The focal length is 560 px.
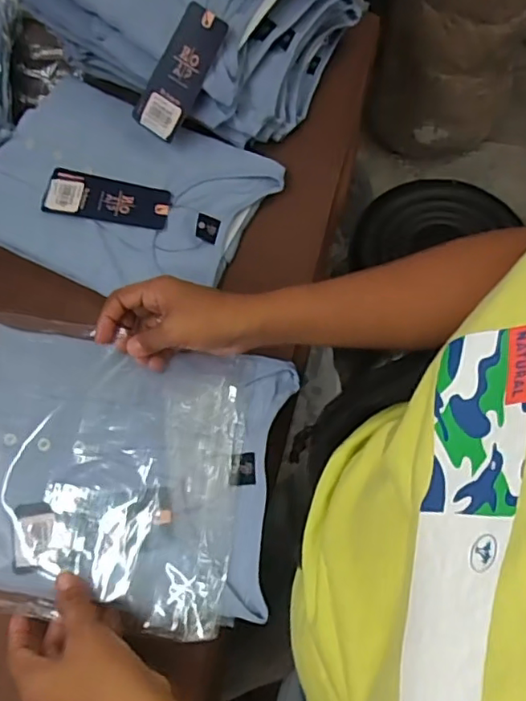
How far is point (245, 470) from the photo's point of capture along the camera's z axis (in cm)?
44.5

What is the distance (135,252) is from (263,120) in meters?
0.197

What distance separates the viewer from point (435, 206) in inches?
41.34

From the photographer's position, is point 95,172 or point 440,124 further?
point 440,124

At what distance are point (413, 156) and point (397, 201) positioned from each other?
2.437 feet

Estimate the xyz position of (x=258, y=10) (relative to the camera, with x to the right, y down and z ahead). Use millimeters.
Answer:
(-5, -339, 564)

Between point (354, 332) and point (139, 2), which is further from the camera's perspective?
point (139, 2)

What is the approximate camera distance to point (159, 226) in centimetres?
55.5

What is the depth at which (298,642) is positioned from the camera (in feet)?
1.170

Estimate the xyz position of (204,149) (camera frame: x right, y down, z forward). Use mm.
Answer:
(-64, -217, 606)

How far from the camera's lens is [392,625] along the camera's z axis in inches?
10.28

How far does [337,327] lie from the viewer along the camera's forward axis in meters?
0.436

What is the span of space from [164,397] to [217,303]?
3.73 inches

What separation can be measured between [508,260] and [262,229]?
29.9cm

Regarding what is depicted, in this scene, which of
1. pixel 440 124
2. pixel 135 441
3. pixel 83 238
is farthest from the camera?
pixel 440 124

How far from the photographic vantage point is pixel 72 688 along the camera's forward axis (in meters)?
0.319

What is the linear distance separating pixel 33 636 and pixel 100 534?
80 mm

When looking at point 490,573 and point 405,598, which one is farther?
point 405,598

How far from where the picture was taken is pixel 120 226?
0.550 m

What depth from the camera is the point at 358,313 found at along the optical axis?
16.96 inches

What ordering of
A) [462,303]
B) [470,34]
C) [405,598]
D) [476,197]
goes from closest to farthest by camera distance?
[405,598] → [462,303] → [476,197] → [470,34]

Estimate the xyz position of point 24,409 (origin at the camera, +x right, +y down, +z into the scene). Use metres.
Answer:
(-0.195, 0.049, 0.451)

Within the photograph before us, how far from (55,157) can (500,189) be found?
152.2 centimetres
